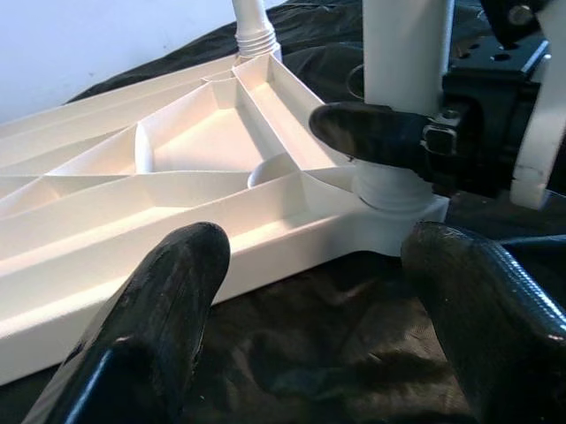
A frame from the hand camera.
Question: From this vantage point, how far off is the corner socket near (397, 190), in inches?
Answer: Around 7.3 in.

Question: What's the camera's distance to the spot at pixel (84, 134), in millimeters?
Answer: Maybe 378 mm.

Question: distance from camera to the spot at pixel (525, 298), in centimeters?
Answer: I'd estimate 6.1 cm.

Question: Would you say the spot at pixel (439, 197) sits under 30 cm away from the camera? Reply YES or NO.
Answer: YES

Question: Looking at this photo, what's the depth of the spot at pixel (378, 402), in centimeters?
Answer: I'd say 15.5 cm.

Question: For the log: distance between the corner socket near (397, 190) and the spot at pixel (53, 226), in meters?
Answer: It's about 0.232 m.

